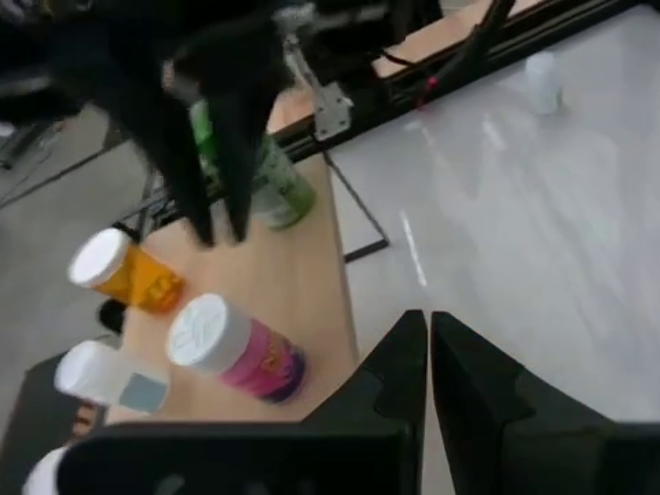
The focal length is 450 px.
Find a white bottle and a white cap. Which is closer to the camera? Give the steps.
White bottle: pixel (541, 66), depth ≈ 45.8 cm
White cap: pixel (211, 330), depth ≈ 21.3 cm
Compare the depths: 21.3 < 45.8
Closer: white cap
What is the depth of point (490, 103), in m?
0.543
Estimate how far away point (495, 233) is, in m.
0.446
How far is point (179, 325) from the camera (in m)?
0.223
